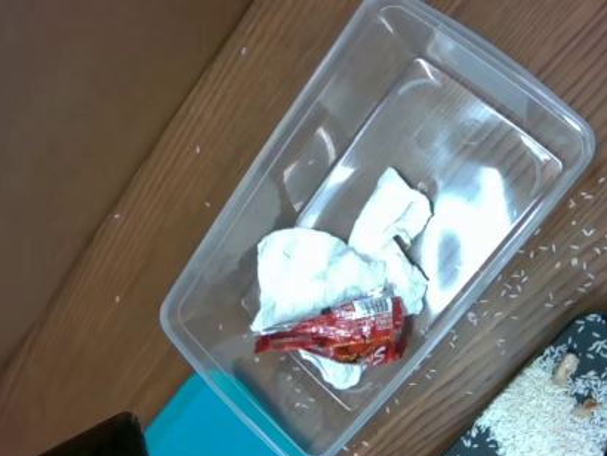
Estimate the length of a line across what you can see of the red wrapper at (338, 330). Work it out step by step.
True size ≈ 10.8 cm
Opposite edges: (277, 330), (400, 330)
Size in pixels = 400 − 277 = 123 px
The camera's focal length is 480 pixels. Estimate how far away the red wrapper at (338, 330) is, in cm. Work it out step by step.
Distance from the camera = focal length × true size / size in pixels = 480 × 10.8 / 123 = 42.1 cm
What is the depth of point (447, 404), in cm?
42.1
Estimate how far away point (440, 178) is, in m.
0.41
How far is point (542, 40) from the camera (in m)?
0.38
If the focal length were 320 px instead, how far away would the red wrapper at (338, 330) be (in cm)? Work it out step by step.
Distance from the camera = focal length × true size / size in pixels = 320 × 10.8 / 123 = 28.1 cm
